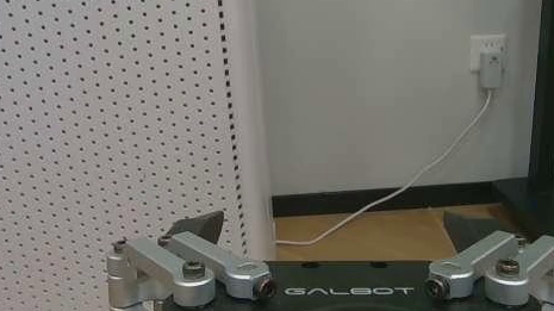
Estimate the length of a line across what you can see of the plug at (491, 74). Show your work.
True size ~ 8.5 cm
Edge pixels: (491, 51), (491, 88)
Size in the image = 88 - 51 = 37 px
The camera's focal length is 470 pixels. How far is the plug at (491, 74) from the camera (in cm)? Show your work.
Distance from the camera = focal length * true size / size in the image = 470 * 8.5 / 37 = 108.0 cm
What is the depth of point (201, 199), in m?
0.605
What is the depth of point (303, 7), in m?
1.053
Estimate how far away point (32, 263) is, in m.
0.621
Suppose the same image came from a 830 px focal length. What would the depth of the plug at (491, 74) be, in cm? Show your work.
Distance from the camera = focal length * true size / size in the image = 830 * 8.5 / 37 = 190.7 cm
